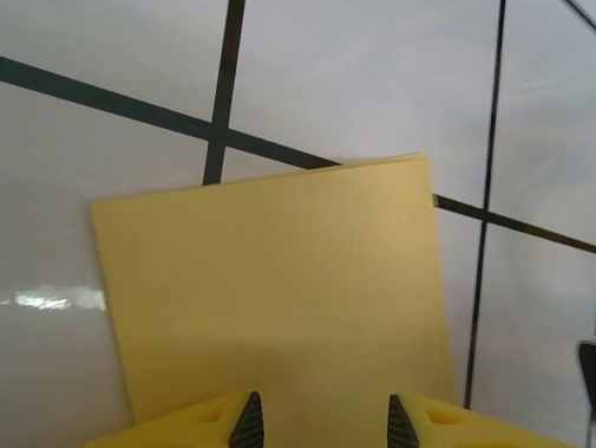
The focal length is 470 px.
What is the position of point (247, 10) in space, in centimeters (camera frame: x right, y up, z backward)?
(-1.1, 4.7, -10.5)

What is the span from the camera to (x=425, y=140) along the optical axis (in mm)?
139

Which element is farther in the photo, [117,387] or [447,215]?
[447,215]

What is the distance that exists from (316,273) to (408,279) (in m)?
0.034

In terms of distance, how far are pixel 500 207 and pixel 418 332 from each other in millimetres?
59

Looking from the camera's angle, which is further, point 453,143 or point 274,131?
point 453,143

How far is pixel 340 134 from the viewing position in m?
0.120

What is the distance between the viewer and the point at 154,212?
0.302 ft

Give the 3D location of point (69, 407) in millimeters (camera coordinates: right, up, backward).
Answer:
(-40, -32, -83)

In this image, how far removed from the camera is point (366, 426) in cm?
12.3

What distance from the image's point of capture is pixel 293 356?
0.362 ft

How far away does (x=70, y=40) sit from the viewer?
85 millimetres

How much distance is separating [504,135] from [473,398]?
9.3 centimetres

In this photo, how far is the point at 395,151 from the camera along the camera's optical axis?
5.19 inches

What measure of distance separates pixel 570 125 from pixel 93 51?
0.188m

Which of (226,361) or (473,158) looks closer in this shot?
(226,361)

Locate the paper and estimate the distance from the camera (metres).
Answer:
[275, 278], 0.108 metres

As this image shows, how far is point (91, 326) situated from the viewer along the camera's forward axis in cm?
8.5
